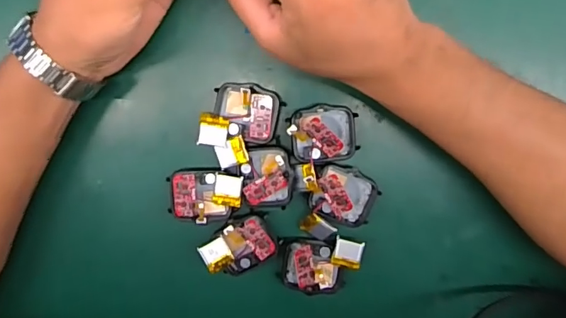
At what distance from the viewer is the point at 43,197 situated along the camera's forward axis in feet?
1.10

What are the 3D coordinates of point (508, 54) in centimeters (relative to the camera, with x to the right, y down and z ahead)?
(15.7, -7.2, 32.7)

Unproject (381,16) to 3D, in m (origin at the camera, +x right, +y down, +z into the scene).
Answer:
(0.052, -0.075, 0.248)

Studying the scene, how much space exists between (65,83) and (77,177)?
8.4 cm

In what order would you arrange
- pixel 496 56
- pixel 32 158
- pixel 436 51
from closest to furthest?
pixel 436 51 < pixel 32 158 < pixel 496 56

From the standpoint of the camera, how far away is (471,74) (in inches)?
10.48

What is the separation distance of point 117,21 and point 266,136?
12.0 cm

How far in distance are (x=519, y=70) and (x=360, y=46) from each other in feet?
0.47

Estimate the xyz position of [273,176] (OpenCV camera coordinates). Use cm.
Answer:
(-0.7, 1.2, 32.7)

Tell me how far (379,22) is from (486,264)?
199mm

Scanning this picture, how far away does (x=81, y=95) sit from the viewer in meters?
0.30

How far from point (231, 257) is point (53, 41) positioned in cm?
17.8

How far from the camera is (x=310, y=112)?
321 millimetres

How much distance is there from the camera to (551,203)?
27.6cm

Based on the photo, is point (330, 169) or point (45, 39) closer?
point (45, 39)

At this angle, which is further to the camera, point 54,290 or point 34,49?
point 54,290

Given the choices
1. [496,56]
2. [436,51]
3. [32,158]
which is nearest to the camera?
[436,51]

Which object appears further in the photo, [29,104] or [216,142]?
[216,142]

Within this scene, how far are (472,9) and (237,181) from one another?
201 mm

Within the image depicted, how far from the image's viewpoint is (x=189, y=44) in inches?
12.66

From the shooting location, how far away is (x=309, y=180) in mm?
319

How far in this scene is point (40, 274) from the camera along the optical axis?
0.34 meters

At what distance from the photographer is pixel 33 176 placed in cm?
30.7
